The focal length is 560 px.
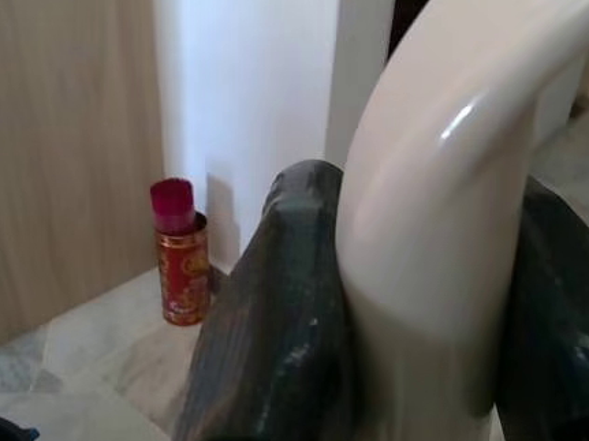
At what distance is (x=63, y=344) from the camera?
3.689ft

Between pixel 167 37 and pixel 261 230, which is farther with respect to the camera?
pixel 167 37

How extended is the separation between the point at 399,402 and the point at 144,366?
109.3 cm

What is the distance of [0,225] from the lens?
1018 millimetres

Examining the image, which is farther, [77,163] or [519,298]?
[77,163]

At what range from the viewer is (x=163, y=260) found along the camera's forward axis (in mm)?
1100

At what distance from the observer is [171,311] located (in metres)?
1.163

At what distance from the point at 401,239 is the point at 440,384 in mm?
21

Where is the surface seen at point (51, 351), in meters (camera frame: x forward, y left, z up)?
(1.107, 0.465, -0.251)

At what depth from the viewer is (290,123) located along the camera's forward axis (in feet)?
3.062

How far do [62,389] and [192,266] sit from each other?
310mm

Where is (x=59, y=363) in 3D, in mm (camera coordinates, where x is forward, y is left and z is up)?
(1083, 439, -268)

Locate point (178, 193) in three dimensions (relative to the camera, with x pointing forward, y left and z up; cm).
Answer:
(105.0, 21.6, 5.2)

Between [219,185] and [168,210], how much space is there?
0.417ft

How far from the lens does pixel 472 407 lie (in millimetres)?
69

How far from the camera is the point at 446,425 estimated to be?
6.9cm

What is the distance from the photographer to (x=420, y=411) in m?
0.067

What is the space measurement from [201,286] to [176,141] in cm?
30.9

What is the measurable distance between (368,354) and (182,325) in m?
1.153

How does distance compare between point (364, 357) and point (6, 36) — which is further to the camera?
point (6, 36)

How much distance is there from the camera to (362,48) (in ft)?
2.848
